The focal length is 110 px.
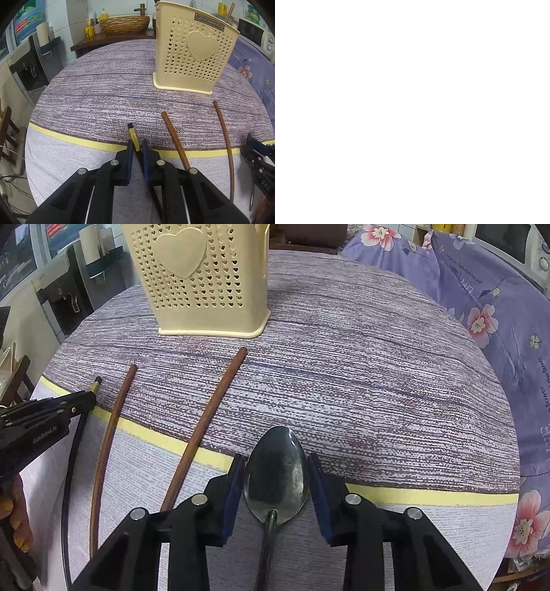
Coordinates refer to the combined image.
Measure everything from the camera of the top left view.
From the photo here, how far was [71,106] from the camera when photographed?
0.551 feet

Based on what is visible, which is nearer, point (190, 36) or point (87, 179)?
point (87, 179)

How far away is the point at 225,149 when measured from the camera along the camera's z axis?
0.117 metres

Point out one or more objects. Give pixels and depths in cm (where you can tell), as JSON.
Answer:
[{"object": "cream utensil holder", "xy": [194, 50], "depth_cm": 11.9}, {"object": "gold band", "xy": [133, 138]}, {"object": "round table", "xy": [106, 82], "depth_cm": 20.5}, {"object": "woven basin", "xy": [124, 24]}]

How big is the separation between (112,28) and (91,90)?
24.49 inches

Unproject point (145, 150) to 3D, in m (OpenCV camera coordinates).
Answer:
(0.008, 0.034, 0.101)

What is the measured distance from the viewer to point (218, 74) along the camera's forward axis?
0.145 meters

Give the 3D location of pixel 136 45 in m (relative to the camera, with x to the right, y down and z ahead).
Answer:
(-0.007, -0.285, 0.361)

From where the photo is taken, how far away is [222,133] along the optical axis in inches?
5.26

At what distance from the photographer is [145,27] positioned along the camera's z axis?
562 millimetres

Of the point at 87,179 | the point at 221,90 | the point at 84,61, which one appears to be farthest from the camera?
the point at 84,61

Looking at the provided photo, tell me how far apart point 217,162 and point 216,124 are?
0.224ft

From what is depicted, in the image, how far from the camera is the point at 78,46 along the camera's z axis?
532 millimetres

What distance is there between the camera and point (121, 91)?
0.617 ft

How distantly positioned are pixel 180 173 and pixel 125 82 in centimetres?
18.5

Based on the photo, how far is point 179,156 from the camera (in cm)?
11.8

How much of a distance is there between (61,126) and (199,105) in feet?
0.807

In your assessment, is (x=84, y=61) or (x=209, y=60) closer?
(x=209, y=60)
